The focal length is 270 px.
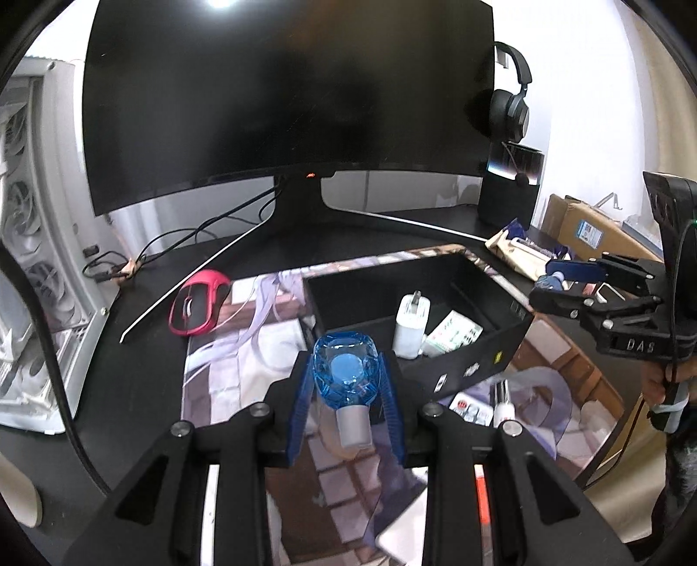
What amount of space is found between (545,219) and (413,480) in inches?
27.51

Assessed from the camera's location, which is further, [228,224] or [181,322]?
[228,224]

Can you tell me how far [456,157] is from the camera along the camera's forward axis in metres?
0.358

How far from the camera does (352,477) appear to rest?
0.514ft

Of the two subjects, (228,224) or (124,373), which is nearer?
(124,373)

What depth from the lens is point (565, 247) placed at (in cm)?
36.0

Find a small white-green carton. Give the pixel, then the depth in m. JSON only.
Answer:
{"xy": [453, 333], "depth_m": 0.241}

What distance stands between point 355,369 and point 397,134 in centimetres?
32.1

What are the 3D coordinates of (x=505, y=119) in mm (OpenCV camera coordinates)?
(240, -258, 291)

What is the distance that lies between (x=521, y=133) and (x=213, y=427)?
0.492 m

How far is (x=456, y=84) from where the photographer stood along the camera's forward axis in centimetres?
28.6

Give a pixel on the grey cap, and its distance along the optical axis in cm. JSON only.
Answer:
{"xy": [354, 426], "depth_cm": 10.4}

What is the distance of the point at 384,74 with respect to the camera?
0.257m

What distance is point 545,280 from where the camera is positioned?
6.37 inches

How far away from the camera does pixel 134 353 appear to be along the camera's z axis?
23.8cm

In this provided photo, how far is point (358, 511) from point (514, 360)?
211 millimetres

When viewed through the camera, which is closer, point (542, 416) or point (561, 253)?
point (542, 416)

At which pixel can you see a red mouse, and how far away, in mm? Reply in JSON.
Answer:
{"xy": [196, 307], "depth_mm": 262}

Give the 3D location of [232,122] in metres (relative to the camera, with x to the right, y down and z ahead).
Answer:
(-0.130, -0.189, 0.241)

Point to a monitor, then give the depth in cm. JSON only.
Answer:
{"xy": [288, 100], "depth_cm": 24.7}

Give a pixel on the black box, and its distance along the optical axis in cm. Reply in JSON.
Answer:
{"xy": [505, 335], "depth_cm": 18.2}

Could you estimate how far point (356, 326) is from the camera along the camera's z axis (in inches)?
11.05
